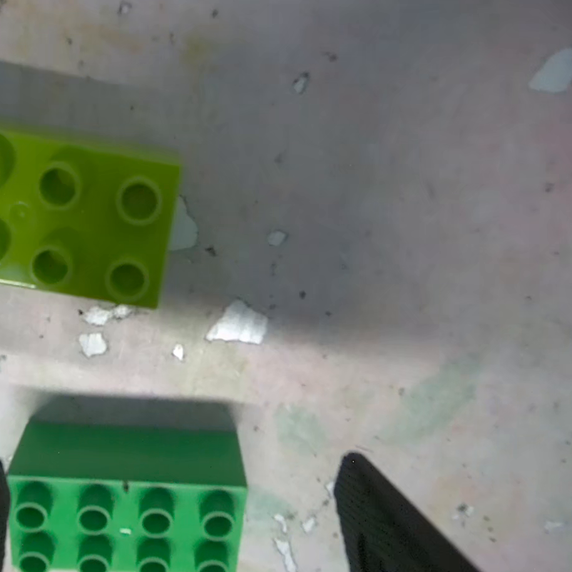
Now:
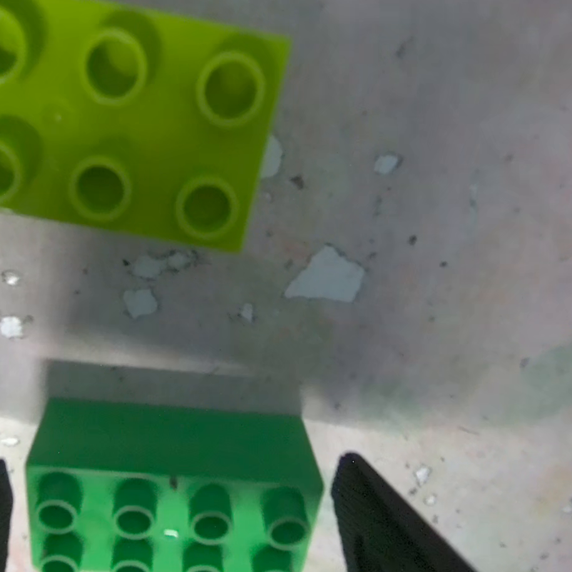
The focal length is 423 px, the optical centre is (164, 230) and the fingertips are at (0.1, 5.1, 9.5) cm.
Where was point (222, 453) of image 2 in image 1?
[167, 463]
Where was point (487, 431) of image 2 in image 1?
[380, 449]
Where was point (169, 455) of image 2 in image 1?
[125, 465]
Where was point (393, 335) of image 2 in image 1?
[295, 369]
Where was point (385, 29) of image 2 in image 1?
[265, 144]
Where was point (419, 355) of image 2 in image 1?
[317, 385]
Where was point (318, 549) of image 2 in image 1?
[251, 556]
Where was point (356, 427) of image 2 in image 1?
[273, 446]
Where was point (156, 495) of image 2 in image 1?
[112, 498]
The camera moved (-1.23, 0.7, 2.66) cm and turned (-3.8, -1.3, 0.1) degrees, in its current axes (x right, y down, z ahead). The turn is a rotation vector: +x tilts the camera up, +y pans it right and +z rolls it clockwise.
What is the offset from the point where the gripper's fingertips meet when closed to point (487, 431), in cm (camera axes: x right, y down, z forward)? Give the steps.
In image 1: (380, 449)
Lens distortion: small
With the camera's turn undone = (380, 449) rotated by (3.8, 1.3, -0.1) degrees = (386, 416)
Disparity in x = 386 - 487 = -101 px
Pixels from centre = 386 - 164 = 222 px
Depth = (focal length * move right - pixels from centre * move ahead) / disparity = (423 * (-1.23) - 222 * 2.66) / (-101) = (-520.29 - 590.52) / (-101) = -1110.81 / (-101) = 11.0 cm
Right of the camera: about 8.4 cm
Down from the camera: about 4.9 cm
Offset = (right, down, depth) - fingertips = (8.4, 4.9, 11.0) - (0.1, 5.1, 9.5) = (8.3, -0.2, 1.5) cm
Between the fingers? no
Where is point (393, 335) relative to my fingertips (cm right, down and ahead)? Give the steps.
In image 1: (295, 369)
Lens distortion: small
With the camera's turn undone = (295, 369) rotated by (3.8, 1.3, -0.1) degrees = (303, 339)
Disparity in x = 303 - 393 = -90 px
Pixels from centre = 303 - 164 = 139 px
Depth = (focal length * move right - pixels from centre * move ahead) / disparity = (423 * (-1.23) - 139 * 2.66) / (-90) = (-520.29 - 369.74) / (-90) = -890.03 / (-90) = 9.9 cm
Right of the camera: about 5.4 cm
Down from the camera: about 2.3 cm
Offset = (right, down, depth) - fingertips = (5.4, 2.3, 9.9) - (0.1, 5.1, 9.5) = (5.3, -2.8, 0.4) cm
Between the fingers? no
